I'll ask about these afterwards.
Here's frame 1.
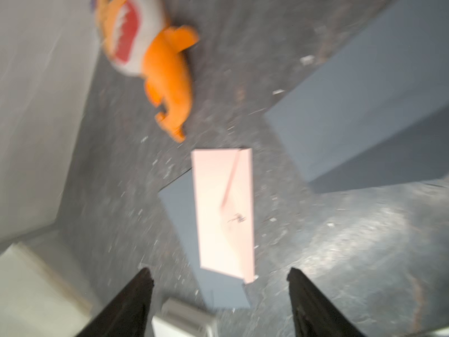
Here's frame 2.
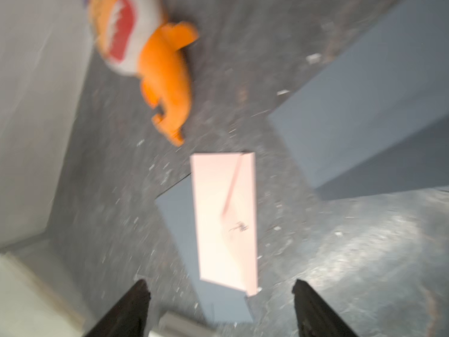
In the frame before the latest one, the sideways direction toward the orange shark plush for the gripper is left.
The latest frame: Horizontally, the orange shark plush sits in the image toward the left.
